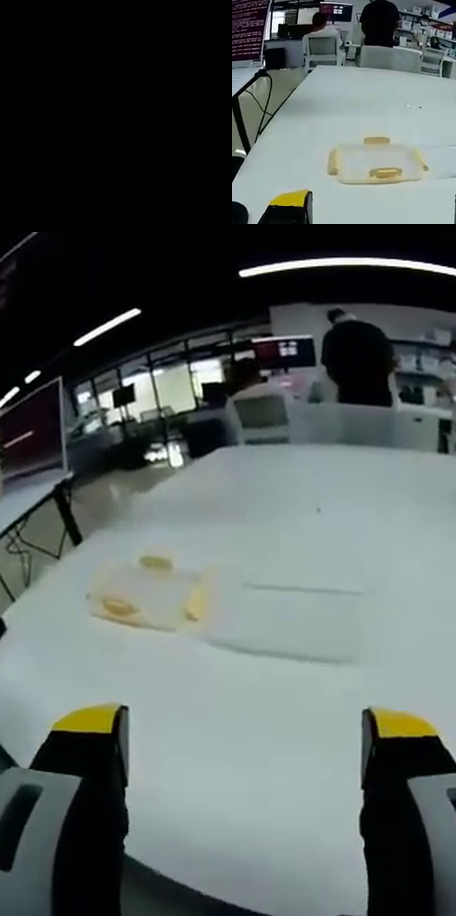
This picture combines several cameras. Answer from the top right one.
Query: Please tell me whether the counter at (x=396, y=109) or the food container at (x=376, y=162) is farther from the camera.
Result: The counter
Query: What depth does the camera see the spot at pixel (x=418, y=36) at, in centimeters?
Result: 401.2 centimeters
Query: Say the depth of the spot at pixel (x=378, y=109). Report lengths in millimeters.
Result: 578 millimeters
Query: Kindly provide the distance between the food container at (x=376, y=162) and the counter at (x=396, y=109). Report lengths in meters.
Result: 0.287 meters
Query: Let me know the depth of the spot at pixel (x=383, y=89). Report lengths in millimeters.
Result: 762 millimeters
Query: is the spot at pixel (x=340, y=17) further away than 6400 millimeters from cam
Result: No
